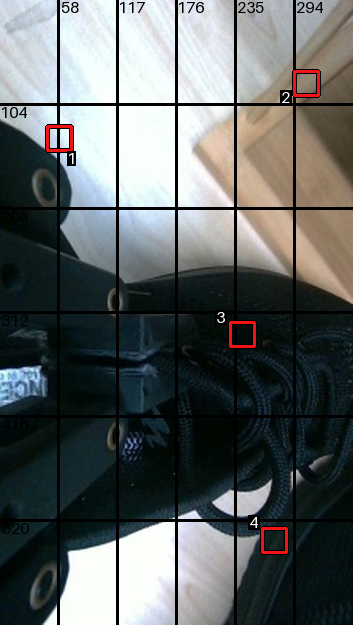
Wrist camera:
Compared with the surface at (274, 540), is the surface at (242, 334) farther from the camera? No
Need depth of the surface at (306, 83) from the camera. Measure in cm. 22.0
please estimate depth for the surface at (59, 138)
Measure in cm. 18.4
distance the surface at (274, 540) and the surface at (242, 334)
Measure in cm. 14.3
